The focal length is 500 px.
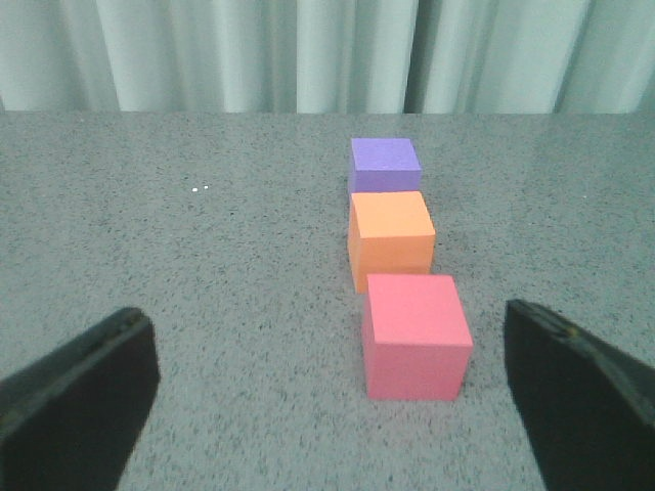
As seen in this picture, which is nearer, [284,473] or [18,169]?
[284,473]

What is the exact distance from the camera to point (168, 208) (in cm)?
49.6

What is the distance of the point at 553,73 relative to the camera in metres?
0.665

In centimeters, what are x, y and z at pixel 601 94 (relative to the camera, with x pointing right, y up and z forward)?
(38.5, 18.1, 71.5)

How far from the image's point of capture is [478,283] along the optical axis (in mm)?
425

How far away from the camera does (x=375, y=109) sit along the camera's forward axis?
0.697m

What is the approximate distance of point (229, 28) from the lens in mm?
596

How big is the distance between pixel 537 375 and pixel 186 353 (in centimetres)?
31.3

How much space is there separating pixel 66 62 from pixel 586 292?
64.6cm

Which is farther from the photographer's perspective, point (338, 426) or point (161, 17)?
point (161, 17)

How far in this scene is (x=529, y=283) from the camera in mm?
427

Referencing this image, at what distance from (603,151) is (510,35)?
19.1 cm

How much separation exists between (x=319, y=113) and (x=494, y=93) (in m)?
0.250

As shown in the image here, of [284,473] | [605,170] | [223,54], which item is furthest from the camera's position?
[223,54]

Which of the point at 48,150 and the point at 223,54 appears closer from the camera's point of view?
the point at 48,150

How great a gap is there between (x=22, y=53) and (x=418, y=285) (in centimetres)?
56.6

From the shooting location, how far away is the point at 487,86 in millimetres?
706

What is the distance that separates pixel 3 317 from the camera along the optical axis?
383mm

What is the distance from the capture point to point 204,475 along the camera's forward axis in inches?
11.59

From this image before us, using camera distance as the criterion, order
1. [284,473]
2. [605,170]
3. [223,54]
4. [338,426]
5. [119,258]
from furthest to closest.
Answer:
[223,54]
[605,170]
[119,258]
[338,426]
[284,473]

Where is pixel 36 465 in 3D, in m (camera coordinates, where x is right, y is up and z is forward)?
(-0.037, -0.031, 0.064)

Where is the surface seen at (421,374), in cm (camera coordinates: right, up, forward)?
(5.9, -9.6, 31.9)

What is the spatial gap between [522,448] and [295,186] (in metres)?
0.323
